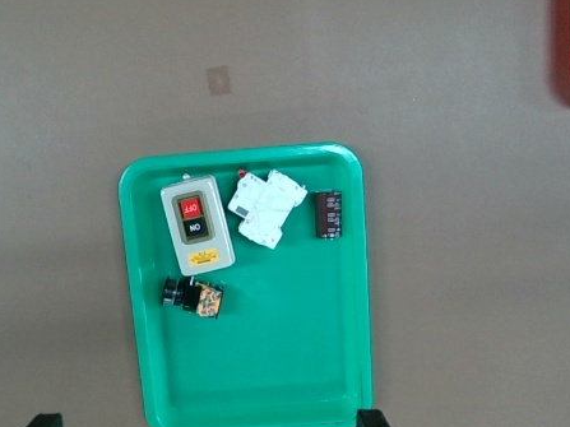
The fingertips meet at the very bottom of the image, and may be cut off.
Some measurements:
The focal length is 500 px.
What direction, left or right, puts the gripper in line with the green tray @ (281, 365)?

right

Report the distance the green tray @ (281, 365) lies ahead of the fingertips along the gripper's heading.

41.6 centimeters

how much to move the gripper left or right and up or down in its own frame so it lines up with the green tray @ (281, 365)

right by 5.4 centimeters / down by 13.2 centimeters

